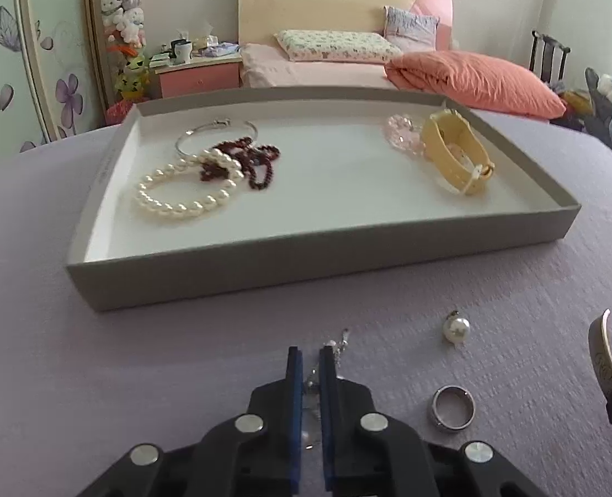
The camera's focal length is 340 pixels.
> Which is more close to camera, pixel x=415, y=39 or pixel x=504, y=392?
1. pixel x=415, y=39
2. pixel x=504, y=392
2. pixel x=504, y=392
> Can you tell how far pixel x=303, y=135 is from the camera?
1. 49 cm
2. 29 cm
2. 29 cm
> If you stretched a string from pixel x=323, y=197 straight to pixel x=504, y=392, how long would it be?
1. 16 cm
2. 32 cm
1. 16 cm
